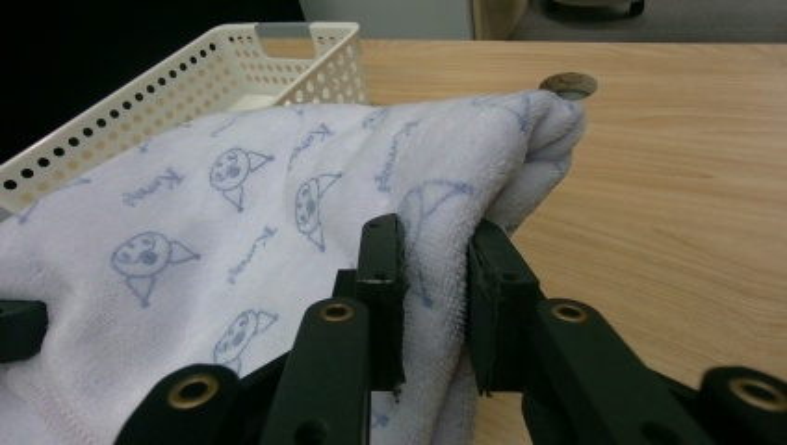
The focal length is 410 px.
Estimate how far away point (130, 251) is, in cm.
14.2
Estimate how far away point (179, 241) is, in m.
0.155
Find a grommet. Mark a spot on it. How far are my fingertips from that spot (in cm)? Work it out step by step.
Where the fingertips would meet: at (424, 245), depth ≈ 11.2 cm
Grommet: at (568, 86), depth ≈ 36.5 cm
Forward = object depth - fingertip depth = 36.5 - 11.2 = 25.3 cm
Right of the fingertips ≈ 15.1 cm
Down from the fingertips ≈ -13.0 cm
Total distance = √(forward² + right² + down²) = √(25.3² + 15.1² + (-13.0)²) = 32.2 cm
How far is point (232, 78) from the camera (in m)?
0.486
